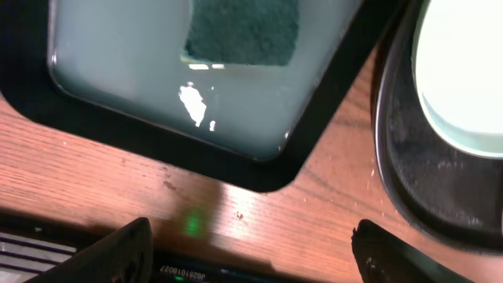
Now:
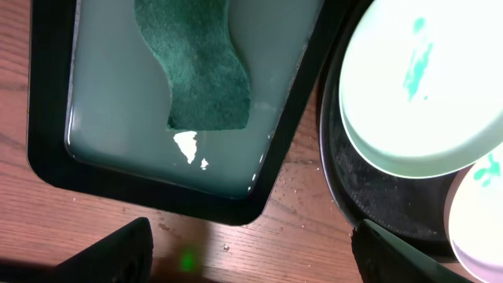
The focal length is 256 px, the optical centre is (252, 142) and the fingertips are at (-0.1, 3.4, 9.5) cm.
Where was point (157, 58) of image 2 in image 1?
out of view
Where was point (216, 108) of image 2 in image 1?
[253, 31]
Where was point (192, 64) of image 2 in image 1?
out of view
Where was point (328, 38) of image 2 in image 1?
out of view
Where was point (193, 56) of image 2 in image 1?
out of view
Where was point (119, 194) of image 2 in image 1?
[117, 140]
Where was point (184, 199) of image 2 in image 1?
[197, 154]
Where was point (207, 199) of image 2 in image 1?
[224, 157]
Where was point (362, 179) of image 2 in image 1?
[414, 151]
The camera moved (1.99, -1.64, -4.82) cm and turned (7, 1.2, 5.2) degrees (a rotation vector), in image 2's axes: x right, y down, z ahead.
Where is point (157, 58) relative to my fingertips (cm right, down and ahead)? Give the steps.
In image 1: out of view, so can't triangulate
Estimated depth ≈ 19.0 cm
Right of the camera = (x − centre x) × depth / focal length = (157 − 252) × 19.0 / 256 = -7.1 cm
Down from the camera = (y − centre y) × depth / focal length = (58 − 142) × 19.0 / 256 = -6.2 cm
Offset = (right, down, depth) − fingertips = (-7.1, -6.2, 19.0) − (-0.1, 3.4, 9.5) = (-7.0, -9.6, 9.5) cm
If I closed now, would that point be between the fingertips? no
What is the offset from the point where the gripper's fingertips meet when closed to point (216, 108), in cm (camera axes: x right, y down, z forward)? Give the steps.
In image 1: (253, 31)
Lens distortion: small
Corrected for the turn = (253, 31) rotated by (-7, -1.2, -5.2) degrees = (239, 67)
Parallax in y = 67 − 108 = -41 px
Pixels from centre = 67 − 142 = -75 px
Depth = (focal length × move down − pixels from centre × move ahead) / parallax = (256 × (-1.64) − (-75) × (-4.82)) / (-41) = (-419.84 − 361.5) / (-41) = -781.34 / (-41) = 19.1 cm
Right of the camera = (x − centre x) × depth / focal length = (216 − 252) × 19.1 / 256 = -2.7 cm
Down from the camera = (y − centre y) × depth / focal length = (108 − 142) × 19.1 / 256 = -2.5 cm
Offset = (right, down, depth) − fingertips = (-2.7, -2.5, 19.1) − (-0.1, 3.4, 9.5) = (-2.6, -5.9, 9.6) cm
If I closed now, would that point be between the fingertips? no
